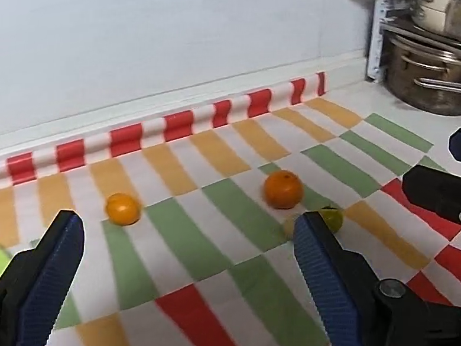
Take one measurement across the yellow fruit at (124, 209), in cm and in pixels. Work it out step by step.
Real span ≈ 3.5 cm
Opposite edges: (106, 204), (140, 215)
Apparent span = √((140 - 106)² + (215 - 204)²) = 36 px
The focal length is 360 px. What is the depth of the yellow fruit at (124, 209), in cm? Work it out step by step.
Depth = focal length × real span / apparent span = 360 × 3.5 / 36 = 35.0 cm
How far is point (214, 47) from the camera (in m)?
0.49
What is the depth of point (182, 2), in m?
0.44
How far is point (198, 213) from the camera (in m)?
0.36
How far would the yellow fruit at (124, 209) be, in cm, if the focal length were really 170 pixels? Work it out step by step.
Depth = focal length × real span / apparent span = 170 × 3.5 / 36 = 16.5 cm
